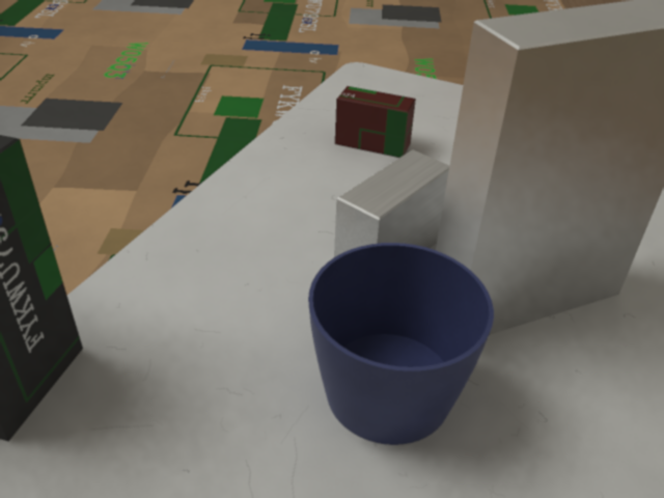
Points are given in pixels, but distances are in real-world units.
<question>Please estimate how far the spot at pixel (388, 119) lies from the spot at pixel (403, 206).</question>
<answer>13.2 cm</answer>
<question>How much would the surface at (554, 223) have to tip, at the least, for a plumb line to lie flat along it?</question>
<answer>0°</answer>
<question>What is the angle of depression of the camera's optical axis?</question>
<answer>39°</answer>
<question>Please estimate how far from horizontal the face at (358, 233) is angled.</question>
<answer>90°</answer>
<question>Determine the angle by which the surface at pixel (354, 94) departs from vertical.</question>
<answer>89°</answer>
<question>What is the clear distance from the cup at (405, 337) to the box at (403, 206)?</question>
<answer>2.6 cm</answer>
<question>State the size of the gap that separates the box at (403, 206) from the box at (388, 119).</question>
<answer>7.4 cm</answer>
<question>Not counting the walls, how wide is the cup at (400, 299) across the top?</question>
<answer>7.0 cm</answer>
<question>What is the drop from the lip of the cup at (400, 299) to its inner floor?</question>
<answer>4.9 cm</answer>
